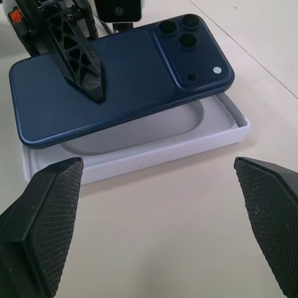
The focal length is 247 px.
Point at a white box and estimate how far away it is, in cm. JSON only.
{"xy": [147, 148], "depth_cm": 19.8}
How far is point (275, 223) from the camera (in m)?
0.073
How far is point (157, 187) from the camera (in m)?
0.197
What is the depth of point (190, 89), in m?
0.172
